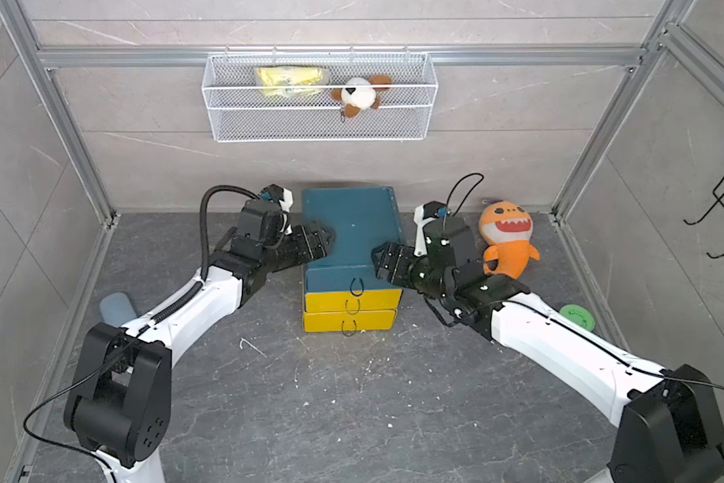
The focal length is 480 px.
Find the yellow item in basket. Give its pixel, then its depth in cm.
(274, 82), 85.5 cm
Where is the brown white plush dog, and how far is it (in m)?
(357, 95), 0.865 m
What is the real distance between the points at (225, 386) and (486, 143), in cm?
79.5
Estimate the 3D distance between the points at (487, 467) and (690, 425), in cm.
42.4
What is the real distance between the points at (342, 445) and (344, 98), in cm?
63.4
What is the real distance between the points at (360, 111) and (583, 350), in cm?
55.6
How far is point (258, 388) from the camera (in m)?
0.933
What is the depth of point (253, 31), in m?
0.915
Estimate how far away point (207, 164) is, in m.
1.171
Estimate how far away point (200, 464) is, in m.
0.839
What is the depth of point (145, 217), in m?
1.221
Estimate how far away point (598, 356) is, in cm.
49.9
